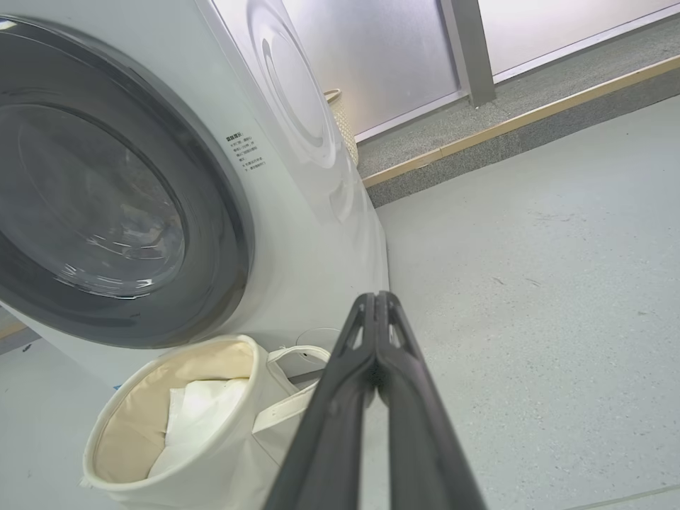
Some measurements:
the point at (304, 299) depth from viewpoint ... 0.595m
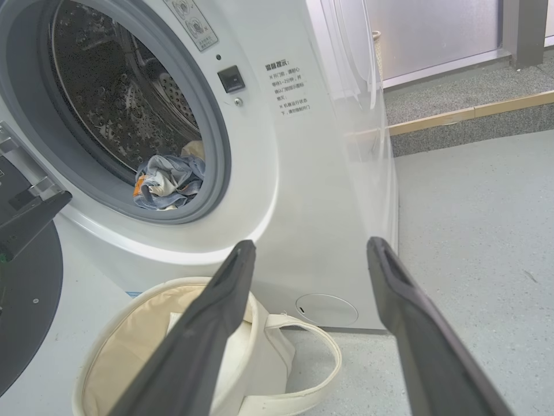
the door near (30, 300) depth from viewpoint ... 0.479m
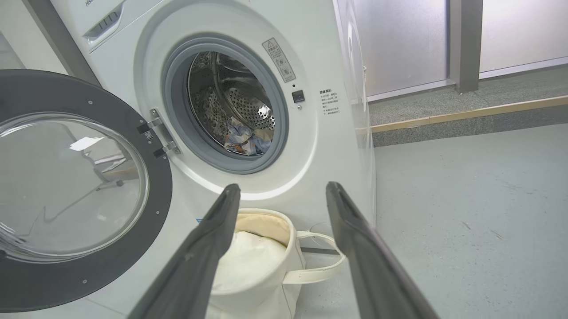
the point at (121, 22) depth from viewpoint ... 0.463m
